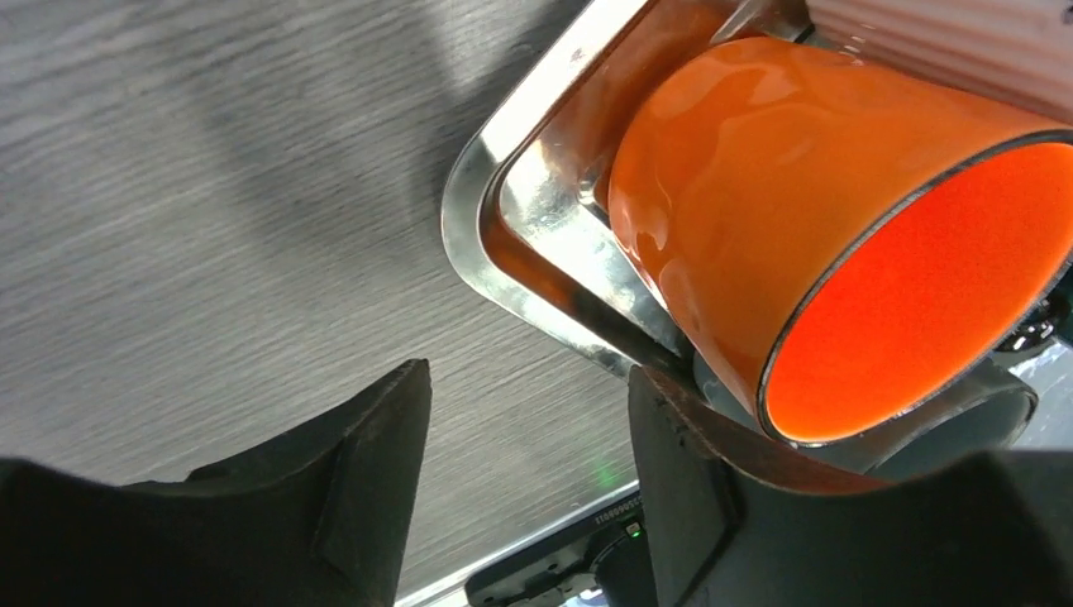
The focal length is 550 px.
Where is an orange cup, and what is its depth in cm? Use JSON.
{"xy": [839, 196], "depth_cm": 10.2}
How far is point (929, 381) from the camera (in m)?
0.149
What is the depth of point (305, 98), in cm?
13.1
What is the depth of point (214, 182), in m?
0.135
